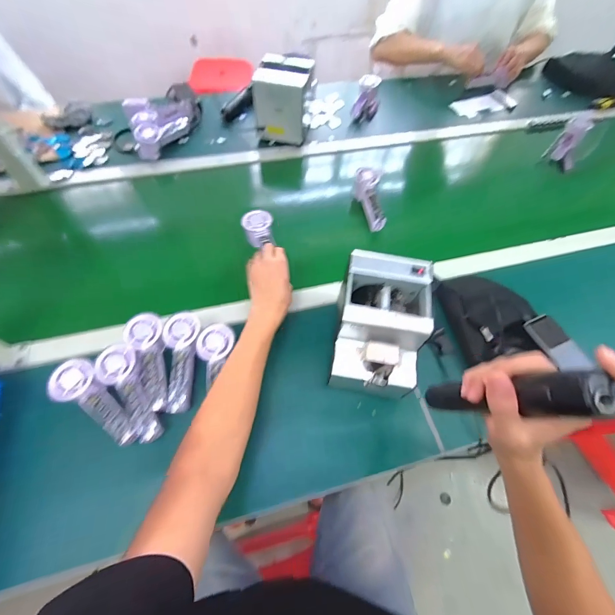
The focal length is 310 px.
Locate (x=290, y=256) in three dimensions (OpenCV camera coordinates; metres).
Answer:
(-0.046, -0.137, 0.831)

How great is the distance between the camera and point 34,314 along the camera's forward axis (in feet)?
2.38

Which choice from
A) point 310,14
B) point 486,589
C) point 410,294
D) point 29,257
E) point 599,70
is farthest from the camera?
point 310,14

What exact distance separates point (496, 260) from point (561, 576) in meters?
1.39

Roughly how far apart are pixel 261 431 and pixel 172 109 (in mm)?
849

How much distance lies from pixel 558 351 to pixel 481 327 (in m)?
0.12

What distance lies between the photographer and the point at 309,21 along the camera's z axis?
2.05m

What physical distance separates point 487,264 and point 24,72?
1896 millimetres

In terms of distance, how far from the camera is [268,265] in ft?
1.78

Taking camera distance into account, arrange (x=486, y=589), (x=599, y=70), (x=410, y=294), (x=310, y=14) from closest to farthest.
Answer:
(x=410, y=294)
(x=486, y=589)
(x=599, y=70)
(x=310, y=14)

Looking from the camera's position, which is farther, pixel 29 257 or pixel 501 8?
pixel 501 8

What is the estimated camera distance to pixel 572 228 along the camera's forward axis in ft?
4.58

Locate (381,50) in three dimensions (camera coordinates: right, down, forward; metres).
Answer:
(0.260, -0.899, 1.090)

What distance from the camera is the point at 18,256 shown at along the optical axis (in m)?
0.72

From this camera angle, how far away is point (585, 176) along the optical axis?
1.29m

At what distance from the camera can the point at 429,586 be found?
1052 mm

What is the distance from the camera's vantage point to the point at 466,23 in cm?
104.1

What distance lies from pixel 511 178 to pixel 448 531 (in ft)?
5.33

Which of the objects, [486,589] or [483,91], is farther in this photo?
[483,91]

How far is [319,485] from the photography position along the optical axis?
519 mm

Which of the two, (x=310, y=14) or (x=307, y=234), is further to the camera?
(x=310, y=14)

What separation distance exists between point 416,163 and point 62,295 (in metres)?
1.67

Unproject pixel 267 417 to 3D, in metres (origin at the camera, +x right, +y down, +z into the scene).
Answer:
(-0.069, 0.191, 0.539)
